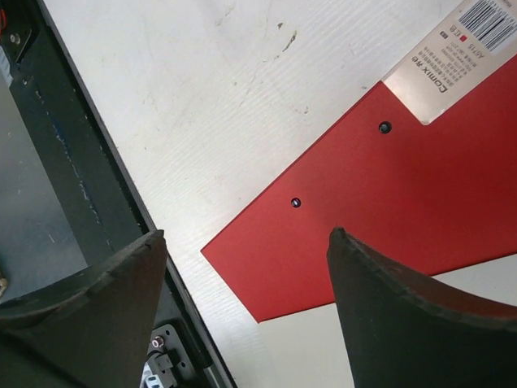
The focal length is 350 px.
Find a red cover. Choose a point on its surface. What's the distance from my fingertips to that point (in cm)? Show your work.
Where the fingertips would meet: pixel (246, 238), depth ~ 14.9 cm
Red cover: pixel (462, 190), depth ~ 21.8 cm
Ahead = object depth - fingertip depth = 21.8 - 14.9 = 6.9 cm
Right of the fingertips ~ 13.5 cm
Down from the fingertips ~ -2.1 cm
Distance = sqrt(ahead**2 + right**2 + down**2) = sqrt(6.9**2 + 13.5**2 + (-2.1)**2) = 15.3 cm
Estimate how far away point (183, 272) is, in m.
0.384
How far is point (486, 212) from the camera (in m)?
0.214
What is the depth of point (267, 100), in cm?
29.6
